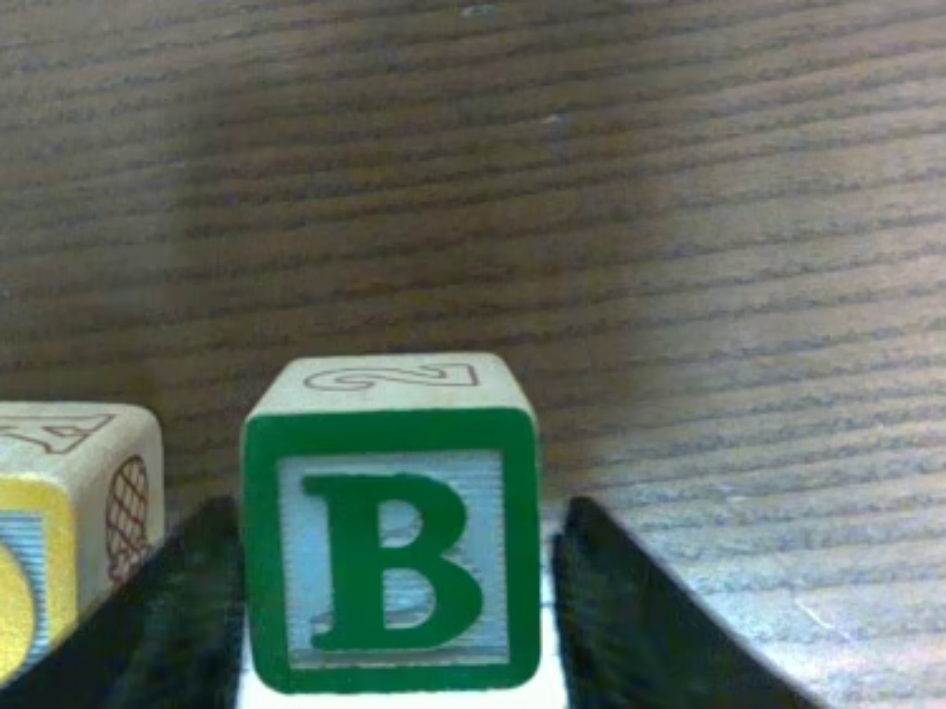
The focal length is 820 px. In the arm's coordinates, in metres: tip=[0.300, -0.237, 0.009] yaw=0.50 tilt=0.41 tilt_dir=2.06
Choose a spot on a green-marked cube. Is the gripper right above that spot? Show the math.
Green-marked cube: pixel (389, 442)
Spot straight below the gripper: (383, 545)
Offset right in the image ≈ 0.000 m
Offset up in the image ≈ 0.016 m
Image right, in the arm's axes = (cos(yaw), sin(yaw)) = (cos(0.50), sin(0.50)) = (0.878, 0.479)
Image up, in the arm's axes = (-sin(yaw), cos(yaw)) = (-0.479, 0.878)
Move = offset right × image right + offset up × image up = 0.000 × (0.878, 0.479) + 0.016 × (-0.479, 0.878) = (-0.008, 0.014) m
New position = tip + move = (0.300, -0.237) + (-0.008, 0.014) = (0.292, -0.223) m
Distance to move = √((-0.008)² + 0.014²) = 0.016 m
Lined up (within 0.02 m)? 0.016 < 0.02, so yes
